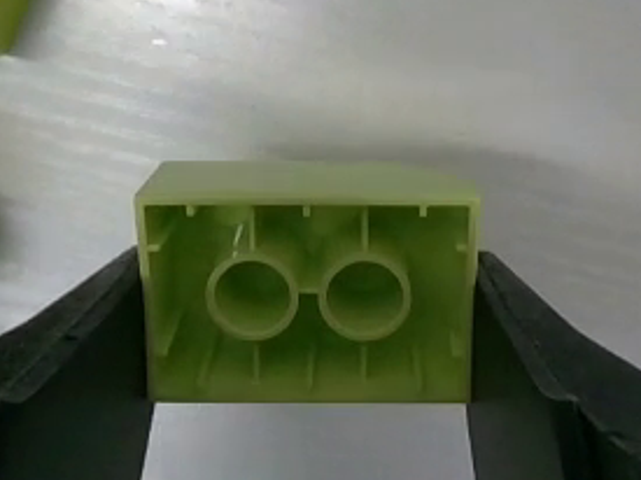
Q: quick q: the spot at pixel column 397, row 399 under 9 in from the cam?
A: yes
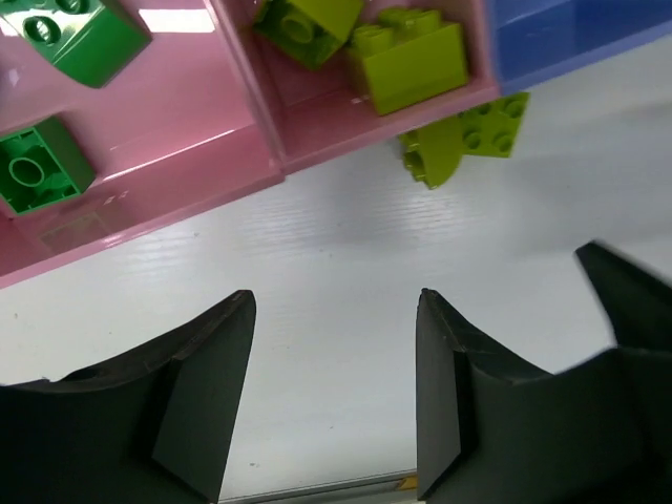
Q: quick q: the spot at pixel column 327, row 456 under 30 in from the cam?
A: yes
